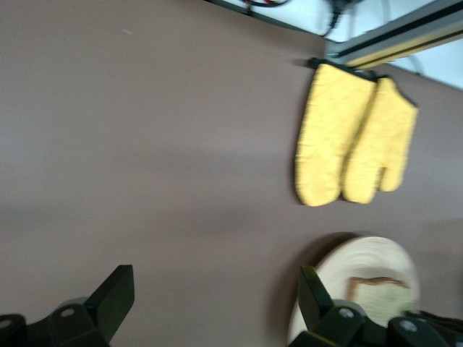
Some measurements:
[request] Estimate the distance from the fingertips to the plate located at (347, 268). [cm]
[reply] About 43.7 cm.
